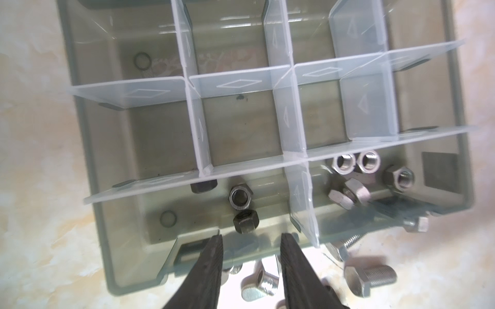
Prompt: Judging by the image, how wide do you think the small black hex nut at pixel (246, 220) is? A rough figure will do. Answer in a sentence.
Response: A gripper closing on the small black hex nut at pixel (246, 220) needs an opening of about 0.02 m.

